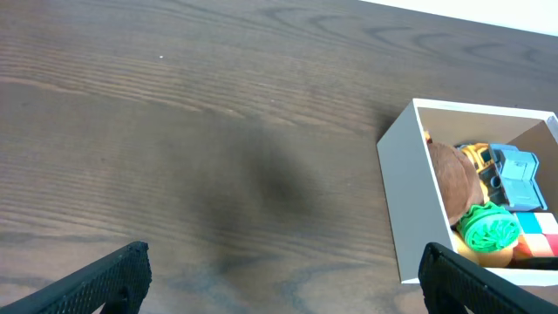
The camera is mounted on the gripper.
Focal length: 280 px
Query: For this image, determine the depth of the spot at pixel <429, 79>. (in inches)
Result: 19 inches, roughly.
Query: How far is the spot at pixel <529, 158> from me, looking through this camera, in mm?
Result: 331 millimeters from the camera.
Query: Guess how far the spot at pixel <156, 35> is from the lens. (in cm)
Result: It's 46 centimeters away.
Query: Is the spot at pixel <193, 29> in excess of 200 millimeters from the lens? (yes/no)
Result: Yes.
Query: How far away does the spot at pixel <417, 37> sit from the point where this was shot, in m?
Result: It's 0.55 meters away.
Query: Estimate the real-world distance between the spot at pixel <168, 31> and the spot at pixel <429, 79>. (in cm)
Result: Looks like 45 centimeters.
